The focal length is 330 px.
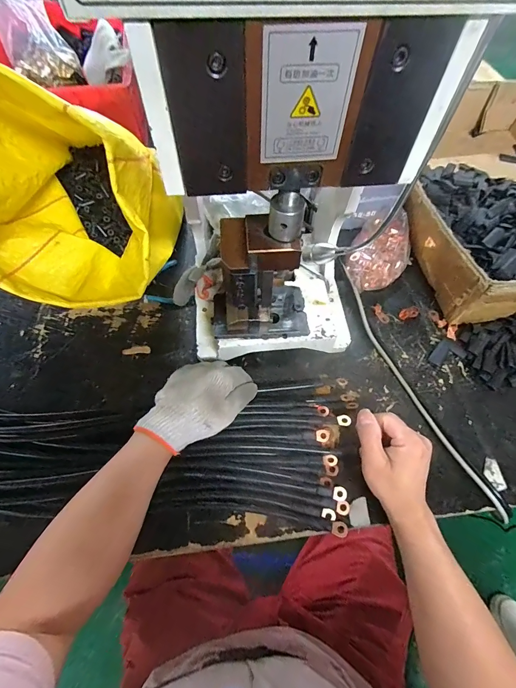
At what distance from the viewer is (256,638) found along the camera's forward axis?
41.4 centimetres

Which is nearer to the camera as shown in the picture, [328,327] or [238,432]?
[238,432]

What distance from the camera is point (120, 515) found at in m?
0.356

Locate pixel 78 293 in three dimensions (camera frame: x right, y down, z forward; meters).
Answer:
(-0.253, -0.072, 0.466)

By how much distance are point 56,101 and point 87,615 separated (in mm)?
513

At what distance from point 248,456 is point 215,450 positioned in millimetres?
44

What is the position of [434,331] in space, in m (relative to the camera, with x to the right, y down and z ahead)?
(0.286, -0.021, 0.534)

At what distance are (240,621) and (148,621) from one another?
13.3 centimetres

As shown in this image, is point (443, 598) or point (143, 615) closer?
point (443, 598)

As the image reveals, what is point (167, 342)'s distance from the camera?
1.731 ft

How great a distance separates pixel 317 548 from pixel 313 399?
1.083 ft

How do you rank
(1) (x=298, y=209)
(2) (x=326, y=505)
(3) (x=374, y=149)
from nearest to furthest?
(3) (x=374, y=149)
(1) (x=298, y=209)
(2) (x=326, y=505)

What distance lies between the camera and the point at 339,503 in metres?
0.405

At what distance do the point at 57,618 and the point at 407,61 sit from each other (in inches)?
21.07

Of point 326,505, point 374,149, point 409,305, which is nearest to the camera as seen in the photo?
point 374,149

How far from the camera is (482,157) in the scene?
724 mm

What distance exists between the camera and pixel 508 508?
409mm

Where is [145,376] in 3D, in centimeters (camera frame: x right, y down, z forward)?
(-16.8, 4.9, 49.3)

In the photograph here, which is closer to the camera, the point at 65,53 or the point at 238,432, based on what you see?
the point at 238,432

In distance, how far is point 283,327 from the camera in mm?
468

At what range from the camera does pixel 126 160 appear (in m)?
0.374

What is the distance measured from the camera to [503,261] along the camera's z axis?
1.740 ft

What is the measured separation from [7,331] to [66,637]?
1.414 feet
